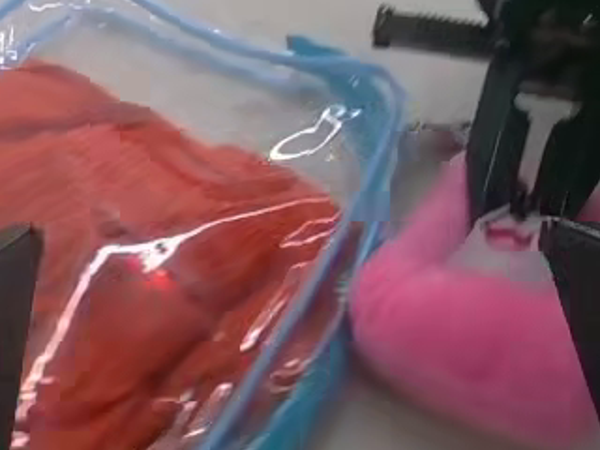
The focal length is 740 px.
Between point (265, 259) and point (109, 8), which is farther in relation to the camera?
point (109, 8)

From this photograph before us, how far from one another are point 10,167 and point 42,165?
12 mm

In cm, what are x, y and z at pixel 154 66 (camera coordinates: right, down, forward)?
(-6.2, -6.7, 30.4)

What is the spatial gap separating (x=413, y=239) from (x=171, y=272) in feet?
0.229

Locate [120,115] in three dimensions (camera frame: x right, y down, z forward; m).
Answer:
(-0.067, -0.041, 0.268)

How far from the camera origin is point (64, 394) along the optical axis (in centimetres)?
19.5

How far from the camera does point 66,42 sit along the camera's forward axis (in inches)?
12.58

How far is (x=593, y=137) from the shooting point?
210 millimetres

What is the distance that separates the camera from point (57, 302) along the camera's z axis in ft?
0.690

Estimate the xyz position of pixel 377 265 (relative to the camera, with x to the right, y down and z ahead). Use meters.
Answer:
(0.020, 0.011, 0.207)

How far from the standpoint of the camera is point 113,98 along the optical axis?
10.87 inches

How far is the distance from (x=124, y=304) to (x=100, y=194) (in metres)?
0.045

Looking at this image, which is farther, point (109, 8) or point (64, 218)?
point (109, 8)

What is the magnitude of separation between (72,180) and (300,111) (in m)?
0.091

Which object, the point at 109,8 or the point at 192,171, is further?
the point at 109,8

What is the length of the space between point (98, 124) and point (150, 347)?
3.86 inches

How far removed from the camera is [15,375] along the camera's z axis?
8.4 cm

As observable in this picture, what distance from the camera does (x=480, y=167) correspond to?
21.4cm

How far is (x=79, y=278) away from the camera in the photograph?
215 mm

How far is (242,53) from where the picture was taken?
0.302 metres

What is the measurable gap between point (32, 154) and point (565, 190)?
171mm
